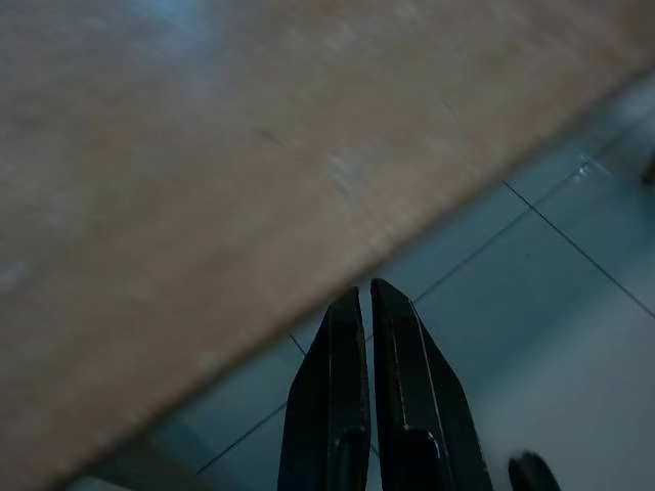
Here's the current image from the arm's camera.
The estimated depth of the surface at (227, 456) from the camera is 676 mm.
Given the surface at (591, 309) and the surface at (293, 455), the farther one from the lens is the surface at (591, 309).
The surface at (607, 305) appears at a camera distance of 768 mm.
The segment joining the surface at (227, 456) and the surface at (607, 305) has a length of 736 mm.
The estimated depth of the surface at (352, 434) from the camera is 64 mm.
